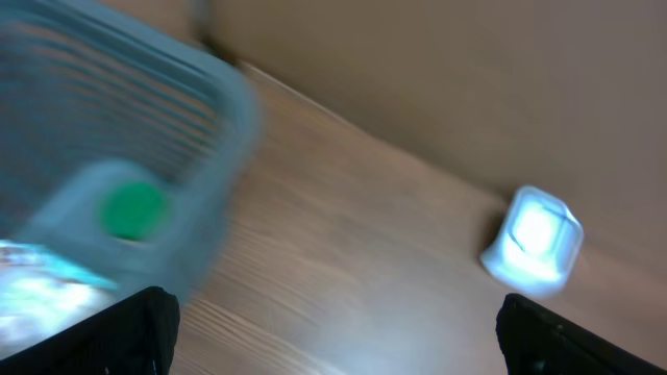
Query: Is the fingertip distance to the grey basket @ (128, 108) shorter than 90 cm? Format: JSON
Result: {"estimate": true}
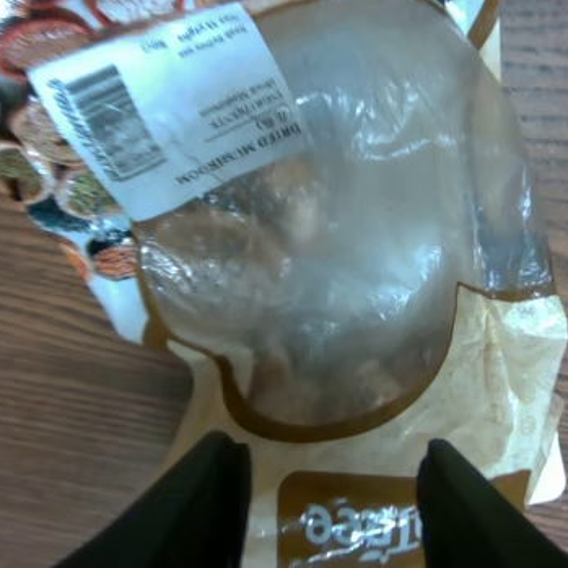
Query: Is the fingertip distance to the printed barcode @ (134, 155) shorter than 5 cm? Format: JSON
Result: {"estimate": false}
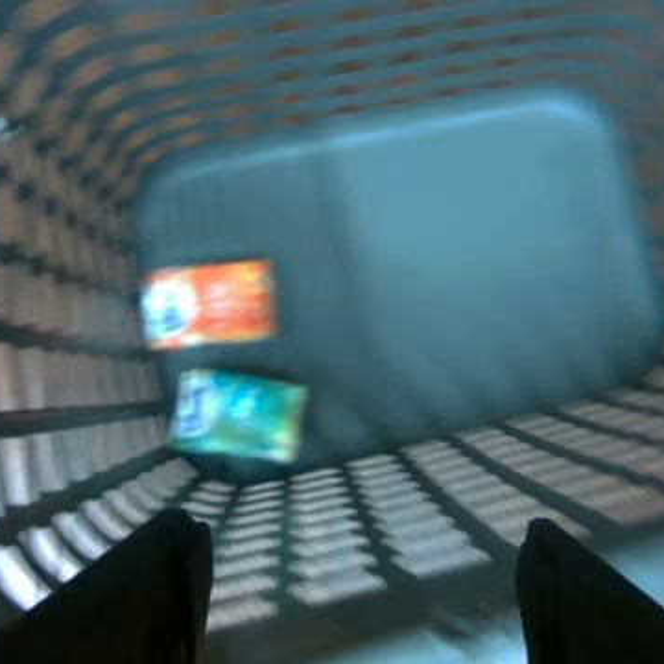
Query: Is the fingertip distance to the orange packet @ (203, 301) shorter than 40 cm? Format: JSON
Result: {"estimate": true}
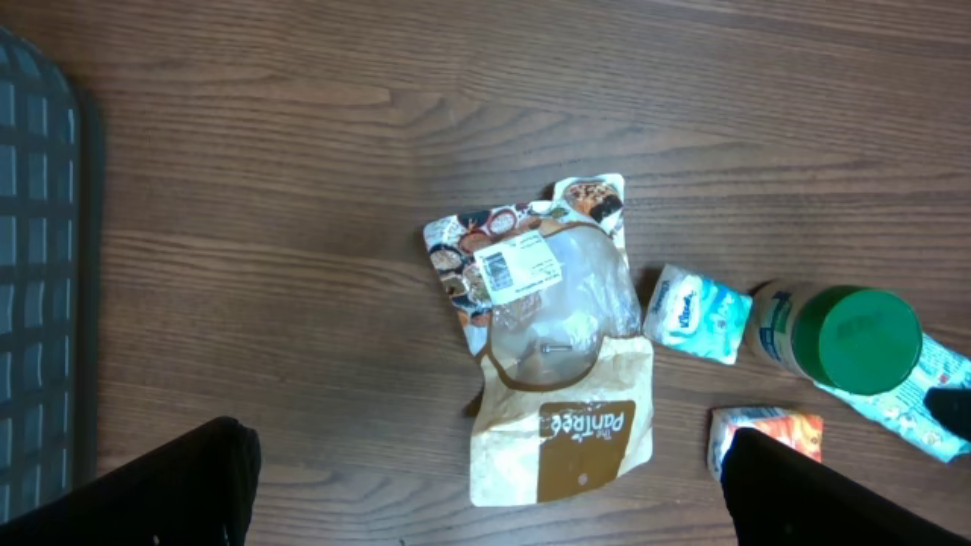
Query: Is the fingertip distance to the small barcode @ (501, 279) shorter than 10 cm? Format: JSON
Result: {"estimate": false}
